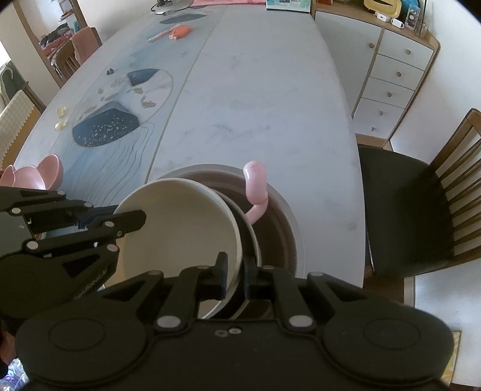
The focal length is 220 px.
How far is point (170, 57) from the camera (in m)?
0.45
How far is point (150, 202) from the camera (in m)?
0.16
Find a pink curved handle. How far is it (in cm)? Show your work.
Location: (255, 180)
Endpoints: (245, 193), (267, 191)
Span in pixels = sqrt((267 - 245)^2 + (193 - 191)^2) = 22 px
True span ≈ 1.8 cm
Depth = focal length * true span / span in pixels = 220 * 1.8 / 22 = 18.0 cm
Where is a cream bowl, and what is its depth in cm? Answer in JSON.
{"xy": [180, 222], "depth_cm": 16.7}
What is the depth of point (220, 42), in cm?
45.9
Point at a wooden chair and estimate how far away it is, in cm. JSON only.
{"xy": [406, 210], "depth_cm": 55.5}
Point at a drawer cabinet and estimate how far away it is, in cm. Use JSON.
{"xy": [390, 75], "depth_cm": 71.0}
